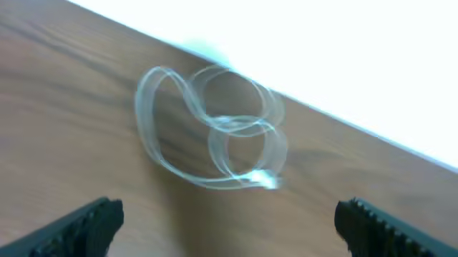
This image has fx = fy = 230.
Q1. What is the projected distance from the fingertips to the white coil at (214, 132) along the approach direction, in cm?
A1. 21 centimeters.

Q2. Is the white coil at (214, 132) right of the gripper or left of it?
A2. Left.

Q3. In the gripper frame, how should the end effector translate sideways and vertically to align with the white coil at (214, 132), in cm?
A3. 2 centimeters left / 7 centimeters down.

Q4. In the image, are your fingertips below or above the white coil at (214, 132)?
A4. Below.

